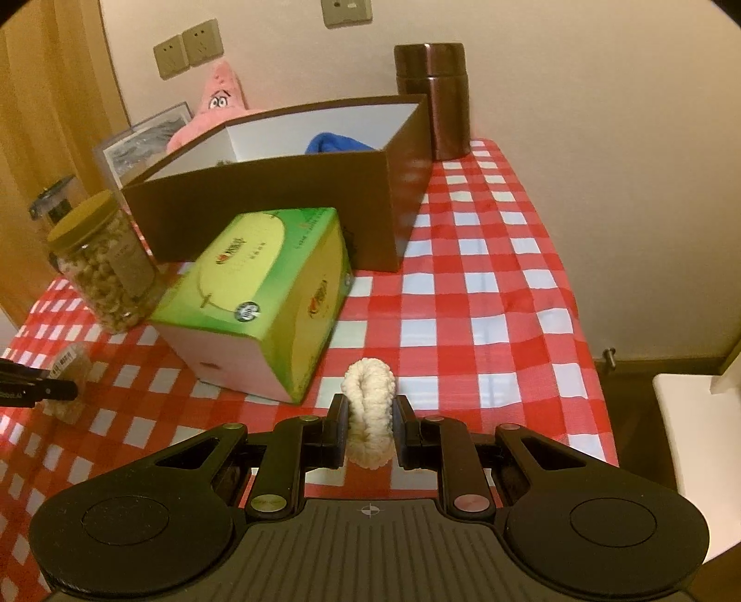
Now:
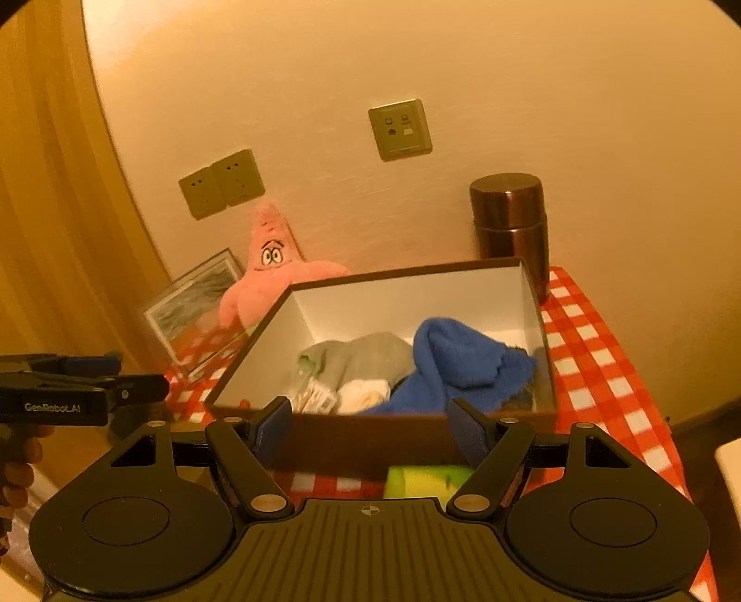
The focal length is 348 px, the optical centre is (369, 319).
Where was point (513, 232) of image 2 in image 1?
[430, 80]
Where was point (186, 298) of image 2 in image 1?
[141, 140]
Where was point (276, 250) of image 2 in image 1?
[222, 99]
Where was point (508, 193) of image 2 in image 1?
[427, 46]
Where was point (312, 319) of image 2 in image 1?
[241, 152]
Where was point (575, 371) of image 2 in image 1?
[469, 200]
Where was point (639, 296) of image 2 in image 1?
[582, 194]
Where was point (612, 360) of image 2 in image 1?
[512, 200]
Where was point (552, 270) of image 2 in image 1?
[482, 140]
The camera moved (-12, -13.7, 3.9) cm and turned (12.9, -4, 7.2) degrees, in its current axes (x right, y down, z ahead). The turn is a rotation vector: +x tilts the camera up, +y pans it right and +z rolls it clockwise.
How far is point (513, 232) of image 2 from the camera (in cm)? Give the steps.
Match in image 1: (430, 80)
Lens distortion: too large to triangulate
Depth ≈ 43.9 cm
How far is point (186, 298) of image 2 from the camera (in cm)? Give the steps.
Match in image 1: (141, 140)
Lens distortion: too large to triangulate
Depth ≈ 56.6 cm
